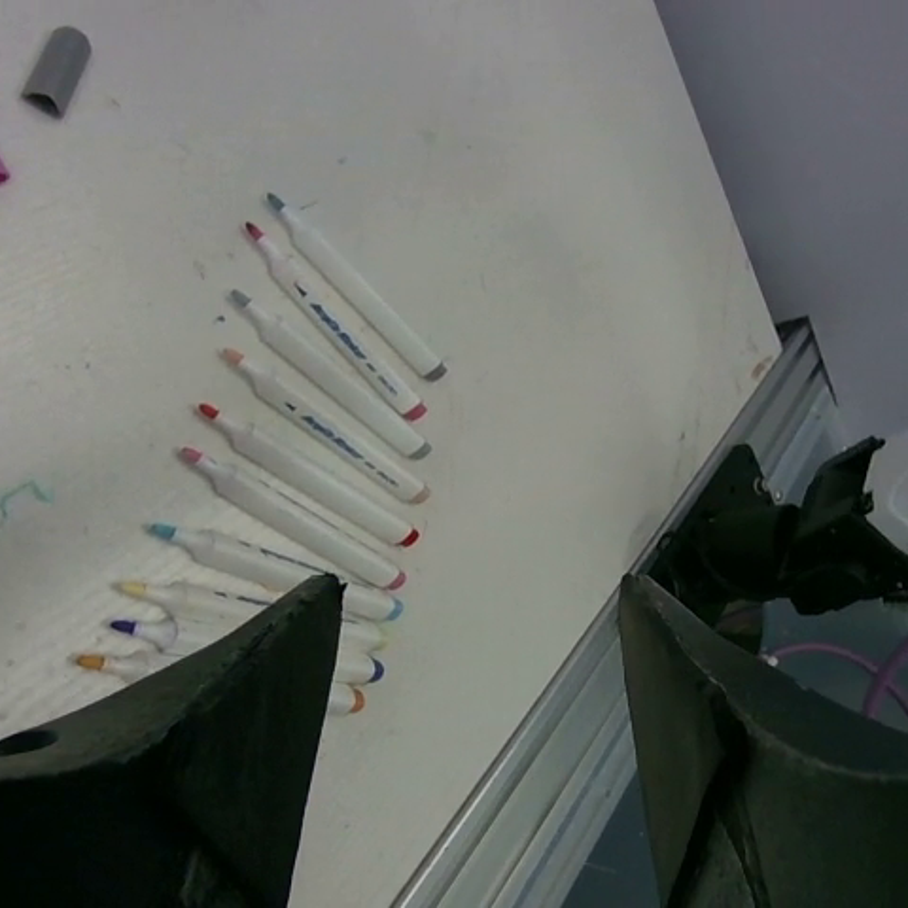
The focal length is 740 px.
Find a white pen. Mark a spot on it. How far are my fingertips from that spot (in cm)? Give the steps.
Where the fingertips would meet: at (489, 581), depth ≈ 14.8 cm
White pen: at (381, 377), depth ≈ 34.3 cm
Ahead = object depth − fingertip depth = 34.3 − 14.8 = 19.5 cm
Right of the fingertips ≈ -6.1 cm
Down from the fingertips ≈ -6.3 cm
Total distance = √(ahead² + right² + down²) = √(19.5² + (-6.1)² + (-6.3)²) = 21.4 cm
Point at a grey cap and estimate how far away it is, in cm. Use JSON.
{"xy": [57, 70], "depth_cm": 25.4}
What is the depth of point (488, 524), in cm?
39.0
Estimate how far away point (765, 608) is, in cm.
58.8
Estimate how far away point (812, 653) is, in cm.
64.5
